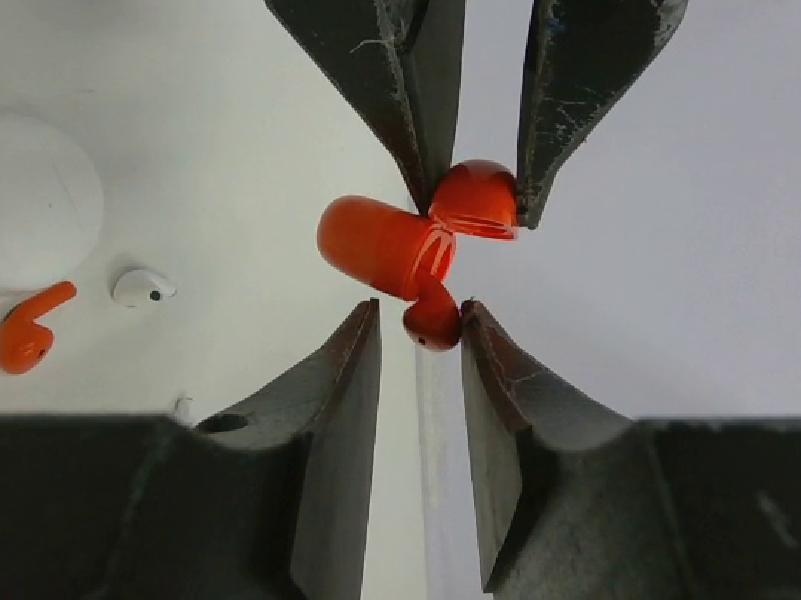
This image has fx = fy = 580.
To centre the white earbud at (138, 288) by trimming the frame, which side should I trim, left or right?
a. right b. left
a

Coming at the red earbud at (20, 346) from the side opposite the gripper: is that from the left or right in the image?
a. left b. right
a

